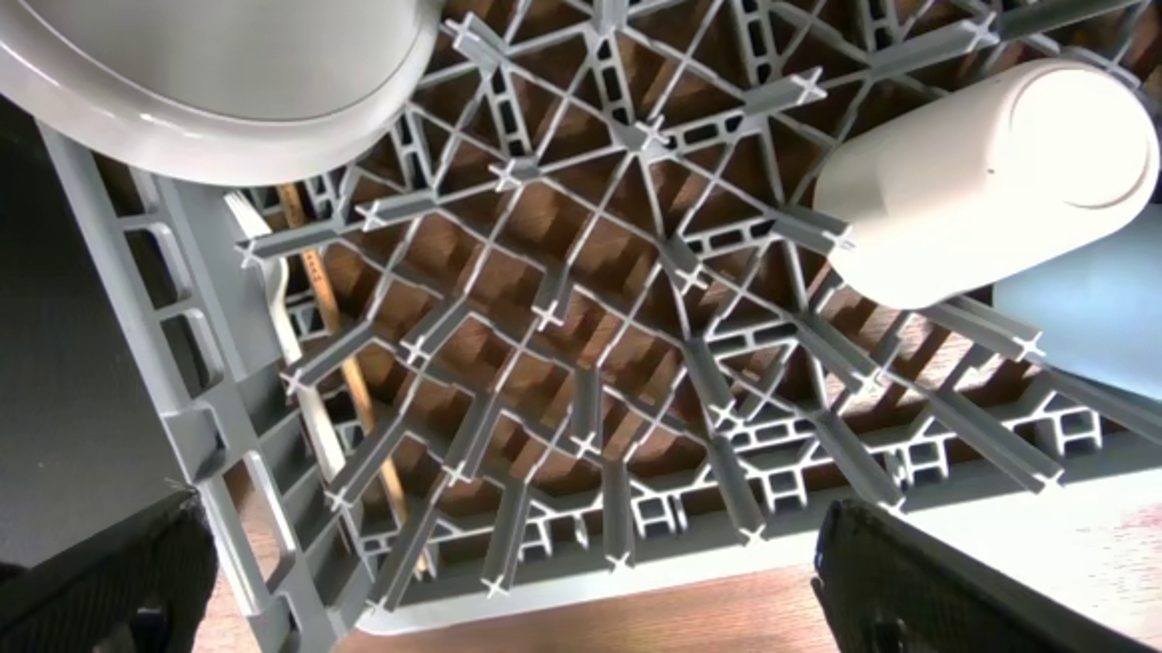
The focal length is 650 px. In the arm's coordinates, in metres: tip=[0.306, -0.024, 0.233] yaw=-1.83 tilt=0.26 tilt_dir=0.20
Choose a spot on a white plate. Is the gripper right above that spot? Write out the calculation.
White plate: pixel (186, 34)
Going straight down, the gripper lands at: (569, 300)
Offset right in the picture ≈ -0.112 m
Offset up in the picture ≈ 0.090 m
Picture right, in the arm's axes = (cos(yaw), sin(yaw)) = (cos(-1.83), sin(-1.83)) = (-0.256, -0.967)
Picture up, in the arm's axes = (-sin(yaw), cos(yaw)) = (0.967, -0.256)
Move = offset right * picture right + offset up * picture up = -0.112 * (-0.256, -0.967) + 0.090 * (0.967, -0.256) = (0.116, 0.085) m
Goal = tip + move = (0.306, -0.024) + (0.116, 0.085) = (0.422, 0.061) m
Distance to move = sqrt(0.116^2 + 0.085^2) = 0.144 m
Lined up (within 0.02 m)? 0.144 >= 0.02, so no
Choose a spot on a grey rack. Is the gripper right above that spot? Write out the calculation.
Grey rack: pixel (186, 394)
Going straight down, the gripper lands at: (569, 300)
Offset right in the picture ≈ -0.159 m
Offset up in the picture ≈ -0.042 m
Picture right, in the arm's axes = (cos(yaw), sin(yaw)) = (cos(-1.83), sin(-1.83)) = (-0.256, -0.967)
Picture up, in the arm's axes = (-sin(yaw), cos(yaw)) = (0.967, -0.256)
Move = offset right * picture right + offset up * picture up = -0.159 * (-0.256, -0.967) + (-0.042) * (0.967, -0.256) = (0.000, 0.165) m
Goal = tip + move = (0.306, -0.024) + (0.000, 0.165) = (0.306, 0.141) m
Distance to move = sqrt(0.000^2 + 0.165^2) = 0.165 m
Lined up (within 0.02 m)? 0.165 >= 0.02, so no
